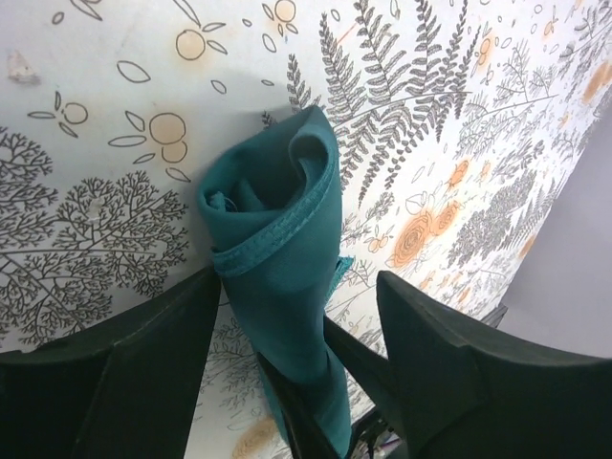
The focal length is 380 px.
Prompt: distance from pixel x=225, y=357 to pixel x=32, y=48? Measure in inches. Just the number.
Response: 5.8

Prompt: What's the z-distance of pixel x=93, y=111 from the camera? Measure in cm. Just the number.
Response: 9.5

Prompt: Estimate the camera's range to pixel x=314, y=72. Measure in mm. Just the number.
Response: 135

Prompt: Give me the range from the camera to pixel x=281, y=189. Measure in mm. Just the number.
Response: 137

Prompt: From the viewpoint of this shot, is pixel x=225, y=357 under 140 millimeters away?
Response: no

